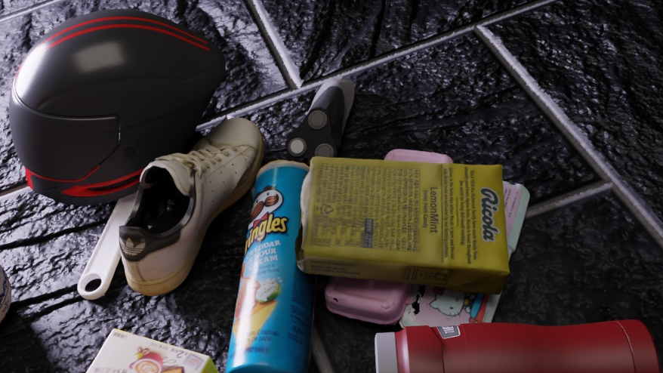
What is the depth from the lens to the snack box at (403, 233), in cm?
61.8
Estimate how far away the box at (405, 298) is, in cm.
65.6
